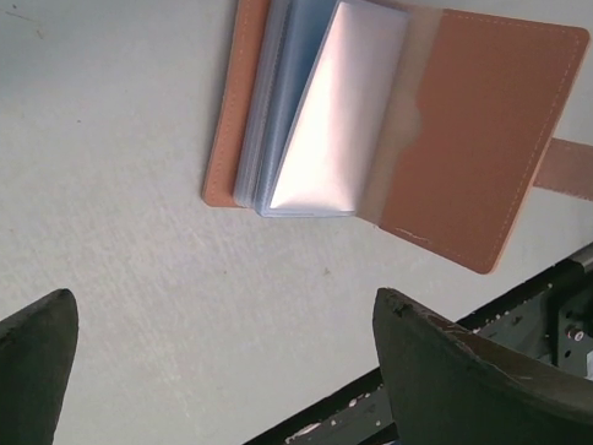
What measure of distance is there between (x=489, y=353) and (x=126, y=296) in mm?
183

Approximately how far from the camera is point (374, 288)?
0.317 metres

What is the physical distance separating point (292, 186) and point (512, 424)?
6.65 inches

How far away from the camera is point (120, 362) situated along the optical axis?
0.252 metres

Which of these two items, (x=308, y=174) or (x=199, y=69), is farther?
(x=308, y=174)

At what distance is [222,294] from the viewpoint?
267 mm

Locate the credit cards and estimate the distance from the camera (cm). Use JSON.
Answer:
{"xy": [326, 113], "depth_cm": 23.2}

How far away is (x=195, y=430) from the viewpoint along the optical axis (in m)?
0.291

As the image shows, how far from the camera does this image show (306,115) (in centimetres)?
22.6

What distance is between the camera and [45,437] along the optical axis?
114 mm

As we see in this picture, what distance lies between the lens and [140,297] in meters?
0.244

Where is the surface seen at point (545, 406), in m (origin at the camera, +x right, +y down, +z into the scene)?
(0.032, 0.024, 0.073)

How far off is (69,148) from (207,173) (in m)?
0.061

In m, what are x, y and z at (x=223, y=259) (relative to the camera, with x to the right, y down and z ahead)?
(-0.037, 0.018, 0.259)

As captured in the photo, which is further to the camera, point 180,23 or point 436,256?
point 436,256

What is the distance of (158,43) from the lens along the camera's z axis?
208mm

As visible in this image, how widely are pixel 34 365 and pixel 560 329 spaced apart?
391 mm
